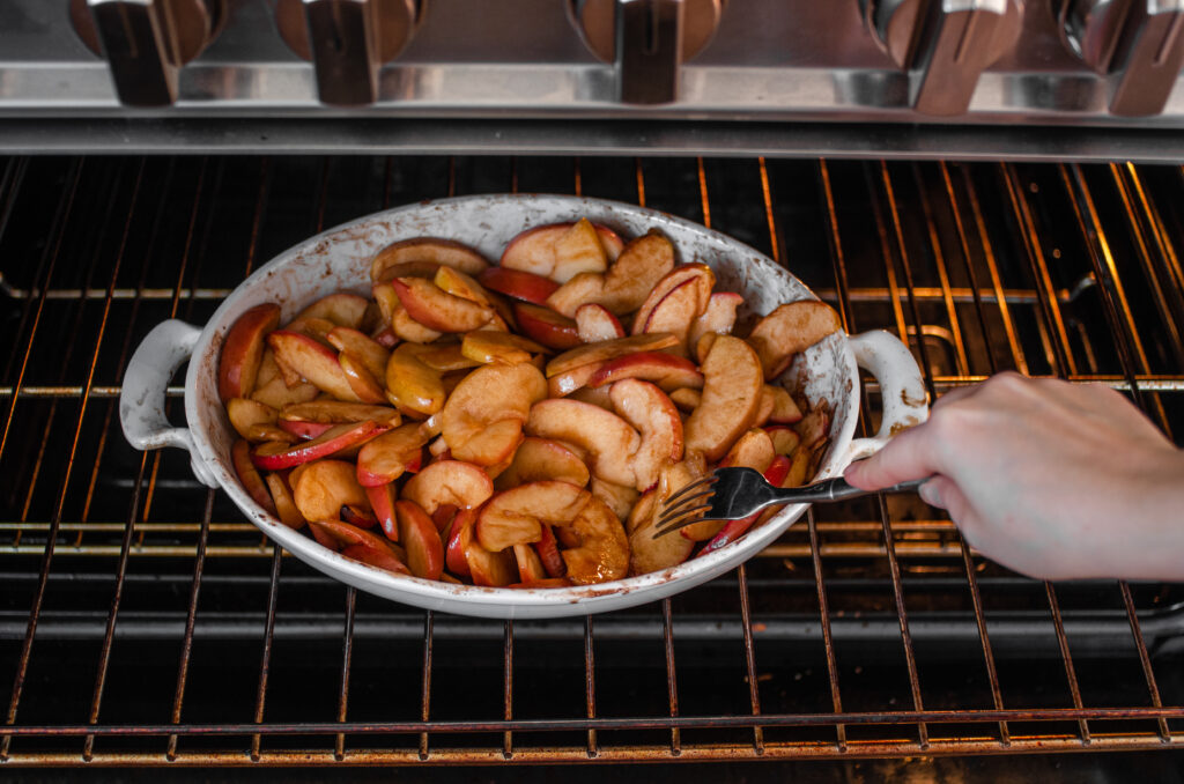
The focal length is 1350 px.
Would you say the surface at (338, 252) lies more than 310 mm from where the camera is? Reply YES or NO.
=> YES
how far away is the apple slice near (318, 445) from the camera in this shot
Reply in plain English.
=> The apple slice near (318, 445) is at a depth of 611 mm.
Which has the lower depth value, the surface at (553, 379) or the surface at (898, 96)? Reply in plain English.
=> Comparing the surface at (553, 379) with the surface at (898, 96), the nearer to the camera is the surface at (898, 96).
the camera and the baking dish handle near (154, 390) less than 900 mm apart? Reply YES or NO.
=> YES
